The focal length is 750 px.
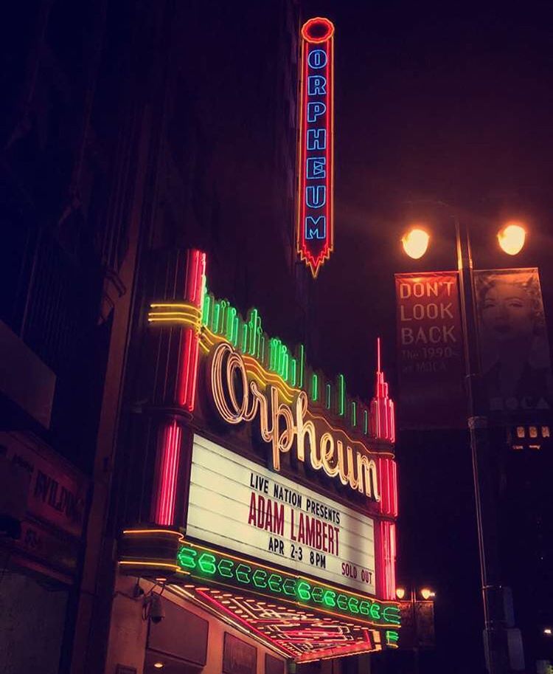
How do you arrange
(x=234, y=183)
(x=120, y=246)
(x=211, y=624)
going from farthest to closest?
(x=234, y=183) → (x=211, y=624) → (x=120, y=246)

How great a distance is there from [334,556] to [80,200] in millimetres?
10862

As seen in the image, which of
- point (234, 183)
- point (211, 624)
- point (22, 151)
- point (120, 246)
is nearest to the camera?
point (22, 151)

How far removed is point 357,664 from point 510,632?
63.8 ft

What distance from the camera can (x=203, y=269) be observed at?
15.3 metres

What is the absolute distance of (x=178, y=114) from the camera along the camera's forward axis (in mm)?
19375

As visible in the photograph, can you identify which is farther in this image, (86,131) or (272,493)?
(272,493)

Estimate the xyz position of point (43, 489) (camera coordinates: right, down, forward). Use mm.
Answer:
(-3518, 2290, 11289)

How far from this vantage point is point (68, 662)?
468 inches

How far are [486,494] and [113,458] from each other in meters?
6.76

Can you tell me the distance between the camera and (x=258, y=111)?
1176 inches

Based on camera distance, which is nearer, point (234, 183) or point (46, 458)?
point (46, 458)

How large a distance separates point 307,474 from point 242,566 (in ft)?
12.5

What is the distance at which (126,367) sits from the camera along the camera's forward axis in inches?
575

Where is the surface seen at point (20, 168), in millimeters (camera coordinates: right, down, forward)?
(-3828, -2512, 11188)

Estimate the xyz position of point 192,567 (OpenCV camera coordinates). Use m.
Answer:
(-1.49, 4.10, 13.34)

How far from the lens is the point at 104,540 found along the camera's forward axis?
1338 centimetres

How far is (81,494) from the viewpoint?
12711 millimetres

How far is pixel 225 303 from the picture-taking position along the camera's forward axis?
15.8 meters

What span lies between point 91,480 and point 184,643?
4.92 metres

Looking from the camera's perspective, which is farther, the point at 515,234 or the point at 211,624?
the point at 211,624

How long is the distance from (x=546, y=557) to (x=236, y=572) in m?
63.1

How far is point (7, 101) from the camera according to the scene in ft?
32.8
